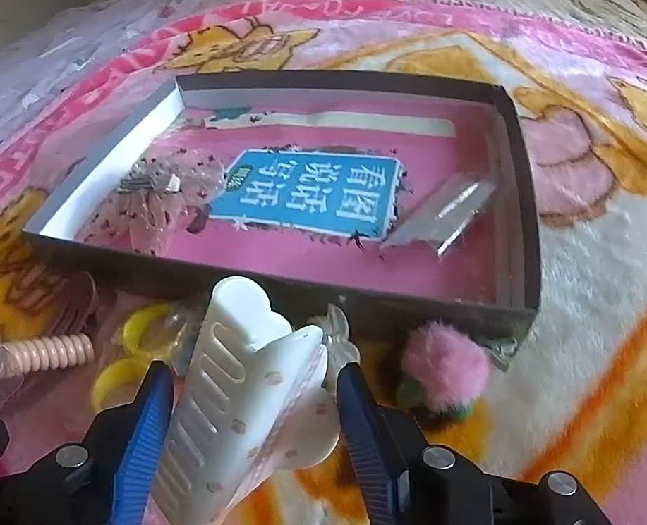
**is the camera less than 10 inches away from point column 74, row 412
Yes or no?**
Yes.

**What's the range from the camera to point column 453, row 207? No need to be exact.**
10 inches.

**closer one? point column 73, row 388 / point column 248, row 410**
Point column 248, row 410.

